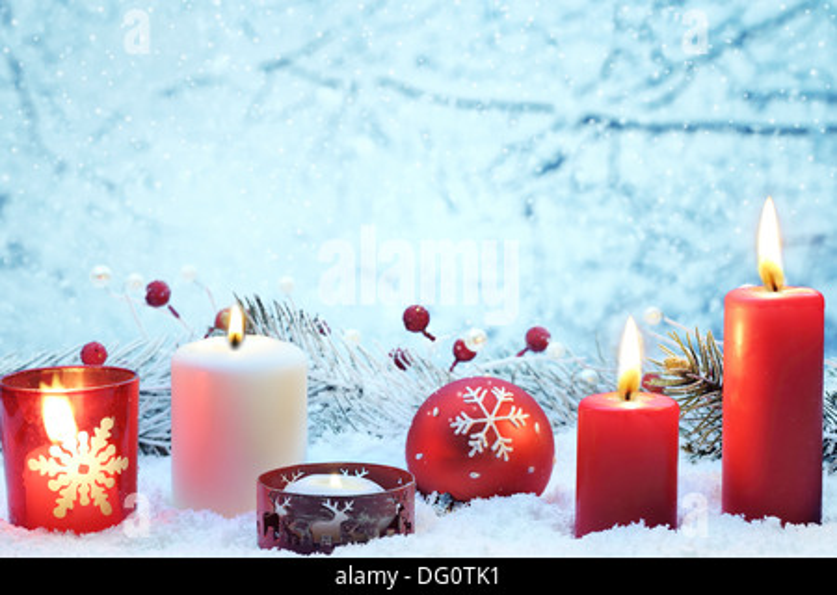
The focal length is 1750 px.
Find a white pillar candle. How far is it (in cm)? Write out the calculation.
Pixel: (235, 419)
Edges: (205, 508), (261, 337)
Size in pixels = √((261 - 205)² + (508 - 337)²) = 180 px
Physical size ≈ 9.3 cm
Distance = focal length · physical size / size in pixels = 1750 · 9.3 / 180 = 90.4 cm
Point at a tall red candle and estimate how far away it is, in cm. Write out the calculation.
Pixel: (774, 393)
Edges: (770, 203), (770, 515)
Size in pixels = 515 - 203 = 312 px
Physical size ≈ 15.5 cm
Distance = focal length · physical size / size in pixels = 1750 · 15.5 / 312 = 86.9 cm
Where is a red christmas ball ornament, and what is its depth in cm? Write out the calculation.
Pixel: (480, 441)
Edges: (408, 441), (553, 441)
Size in pixels = 553 - 408 = 145 px
Physical size ≈ 7.6 cm
Distance = focal length · physical size / size in pixels = 1750 · 7.6 / 145 = 91.7 cm
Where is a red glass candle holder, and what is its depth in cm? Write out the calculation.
Pixel: (333, 508)
Edges: (259, 515), (413, 501)
Size in pixels = √((413 - 259)² + (515 - 501)²) = 155 px
Physical size ≈ 7.3 cm
Distance = focal length · physical size / size in pixels = 1750 · 7.3 / 155 = 82.4 cm
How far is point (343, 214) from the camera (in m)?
1.361
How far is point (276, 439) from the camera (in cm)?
91.3
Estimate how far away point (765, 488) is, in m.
0.868
